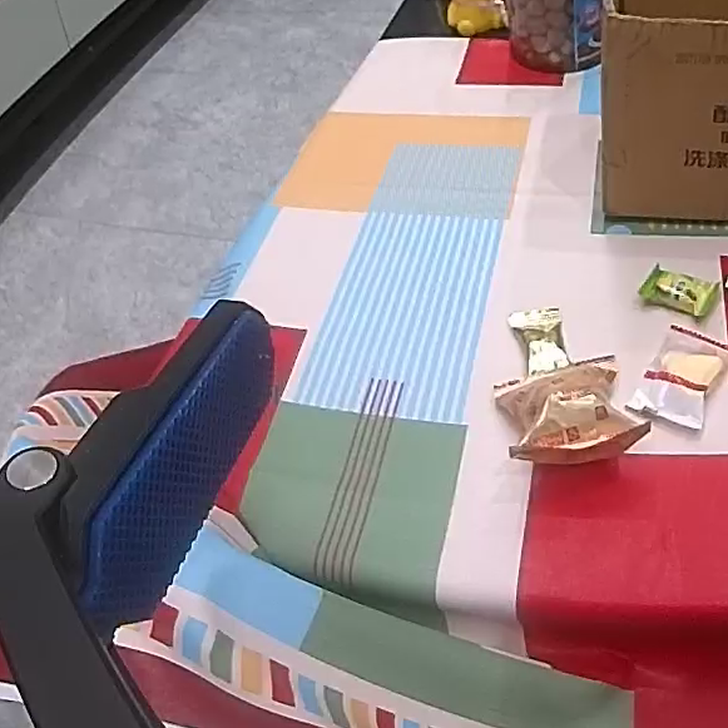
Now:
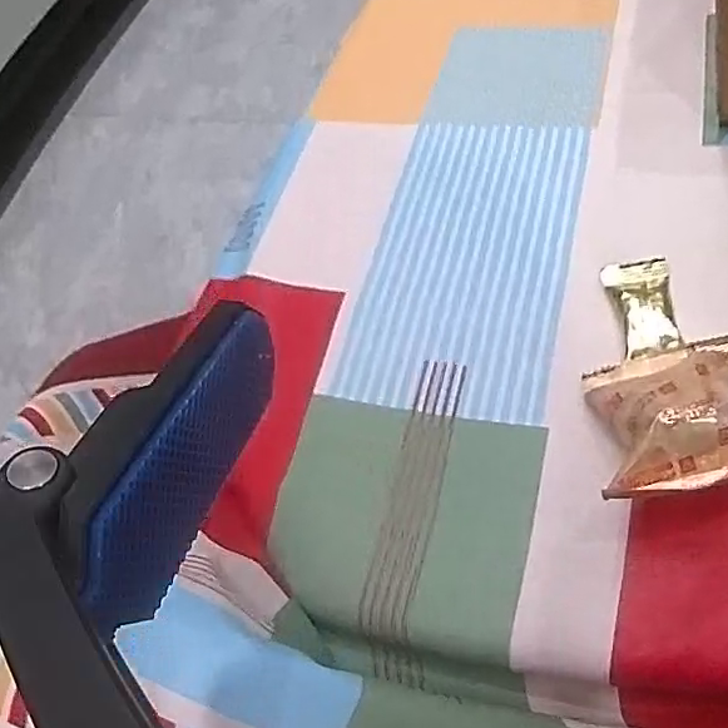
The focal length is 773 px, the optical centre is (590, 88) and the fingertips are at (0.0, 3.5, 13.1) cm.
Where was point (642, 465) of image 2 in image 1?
[538, 433]
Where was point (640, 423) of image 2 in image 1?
[537, 405]
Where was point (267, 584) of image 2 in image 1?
[242, 532]
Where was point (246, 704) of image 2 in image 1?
[233, 599]
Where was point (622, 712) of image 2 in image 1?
[527, 646]
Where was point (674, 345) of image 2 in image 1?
[564, 365]
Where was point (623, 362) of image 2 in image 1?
[525, 377]
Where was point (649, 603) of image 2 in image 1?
[547, 547]
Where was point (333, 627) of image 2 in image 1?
[293, 570]
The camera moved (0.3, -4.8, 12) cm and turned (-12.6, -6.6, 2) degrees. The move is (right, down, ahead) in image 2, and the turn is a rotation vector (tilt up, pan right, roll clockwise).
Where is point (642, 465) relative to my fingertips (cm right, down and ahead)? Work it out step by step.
Match in image 1: (538, 433)
Lens distortion: significant, but it mostly cancels in the depth
Corrected for the turn = (538, 433) rotated by (12.6, 6.6, -2) degrees = (636, 244)
Shift in y = 244 − 465 = -221 px
Pixels from centre = 244 − 88 = 156 px
Depth = (focal length × move down − pixels from centre × move ahead) / shift = (773 × (-4.8) − 156 × 12) / (-221) = (-3710.4 − 1872) / (-221) = -5582.4 / (-221) = 25.3 cm
Right of the camera ≈ 1.9 cm
Down from the camera ≈ 13.5 cm
Offset = (right, down, depth) − fingertips = (1.9, 13.5, 25.3) − (0.0, 3.5, 13.1) = (1.9, 10.0, 12.2) cm
If I closed now, would that point be between the fingertips? no
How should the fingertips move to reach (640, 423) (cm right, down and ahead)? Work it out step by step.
Match in image 1: (537, 405)
Lens distortion: significant, but it mostly cancels in the depth
Corrected for the turn = (537, 405) rotated by (12.6, 6.6, -2) degrees = (635, 220)
Shift in y = 220 − 423 = -203 px
Pixels from centre = 220 − 88 = 132 px
Depth = (focal length × move down − pixels from centre × move ahead) / shift = (773 × (-4.8) − 132 × 12) / (-203) = (-3710.4 − 1584) / (-203) = -5294.4 / (-203) = 26.1 cm
Right of the camera ≈ 1.8 cm
Down from the camera ≈ 12.1 cm
Offset = (right, down, depth) − fingertips = (1.8, 12.1, 26.1) − (0.0, 3.5, 13.1) = (1.8, 8.6, 13.0) cm
If I closed now, would that point be between the fingertips? no
